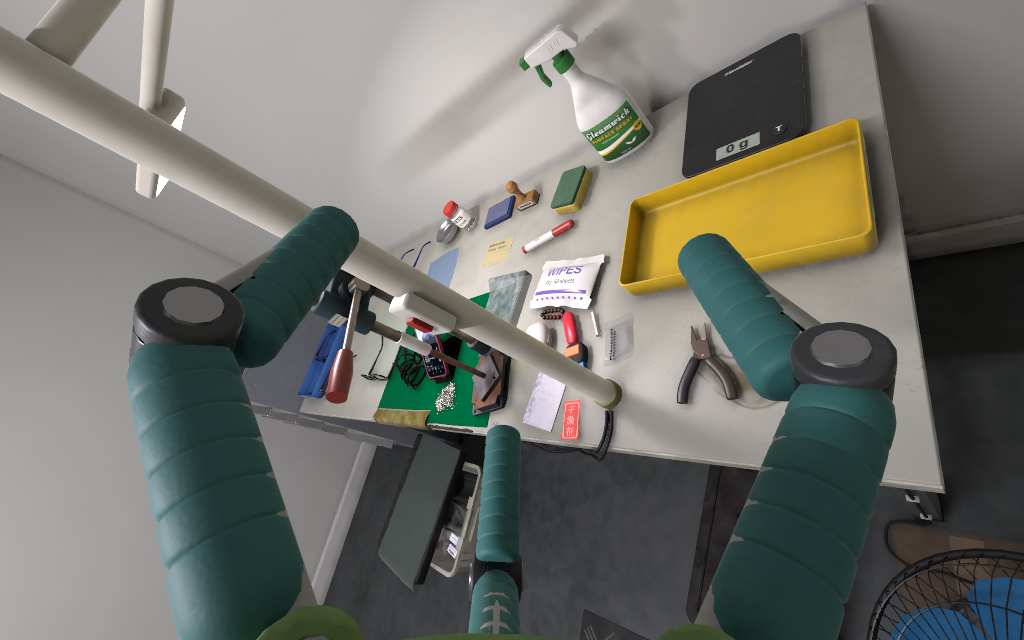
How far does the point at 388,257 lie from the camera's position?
0.369 meters

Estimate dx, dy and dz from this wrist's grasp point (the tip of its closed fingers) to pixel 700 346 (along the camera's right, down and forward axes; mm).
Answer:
(244, 34, 399)

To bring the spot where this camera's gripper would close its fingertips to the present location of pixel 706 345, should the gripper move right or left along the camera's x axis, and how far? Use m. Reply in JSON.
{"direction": "right", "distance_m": 0.250}

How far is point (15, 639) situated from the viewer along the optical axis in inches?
60.69

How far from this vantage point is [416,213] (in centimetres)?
137.5

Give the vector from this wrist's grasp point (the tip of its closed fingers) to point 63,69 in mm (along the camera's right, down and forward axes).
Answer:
(-264, -148, 110)

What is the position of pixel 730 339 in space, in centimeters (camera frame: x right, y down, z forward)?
(4.6, 0.4, 8.5)

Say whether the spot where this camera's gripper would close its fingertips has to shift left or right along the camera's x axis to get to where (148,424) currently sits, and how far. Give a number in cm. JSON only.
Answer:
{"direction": "left", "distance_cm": 5.0}

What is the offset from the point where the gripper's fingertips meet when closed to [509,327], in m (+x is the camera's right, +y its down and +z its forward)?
(-0.003, 0.008, 0.331)

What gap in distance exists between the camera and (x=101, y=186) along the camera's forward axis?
1727 millimetres

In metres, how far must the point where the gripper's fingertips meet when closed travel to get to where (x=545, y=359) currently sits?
0.371

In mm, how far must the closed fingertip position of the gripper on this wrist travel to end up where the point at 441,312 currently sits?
279

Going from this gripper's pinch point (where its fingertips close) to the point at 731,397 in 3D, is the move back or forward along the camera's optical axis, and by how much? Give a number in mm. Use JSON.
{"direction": "forward", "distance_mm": 346}

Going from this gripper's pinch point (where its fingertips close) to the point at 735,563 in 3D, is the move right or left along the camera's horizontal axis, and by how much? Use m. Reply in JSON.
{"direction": "right", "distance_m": 0.030}

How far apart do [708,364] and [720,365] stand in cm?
1.5

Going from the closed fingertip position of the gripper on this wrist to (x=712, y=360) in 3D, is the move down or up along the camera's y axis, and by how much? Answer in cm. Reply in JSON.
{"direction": "down", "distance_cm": 5.0}

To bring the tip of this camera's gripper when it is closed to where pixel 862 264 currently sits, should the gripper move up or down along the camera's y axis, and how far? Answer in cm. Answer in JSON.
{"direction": "up", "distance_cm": 6.1}

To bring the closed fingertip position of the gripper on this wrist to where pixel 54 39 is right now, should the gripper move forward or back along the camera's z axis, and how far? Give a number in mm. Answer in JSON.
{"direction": "forward", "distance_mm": 113}

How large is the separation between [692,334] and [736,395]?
10.2 cm
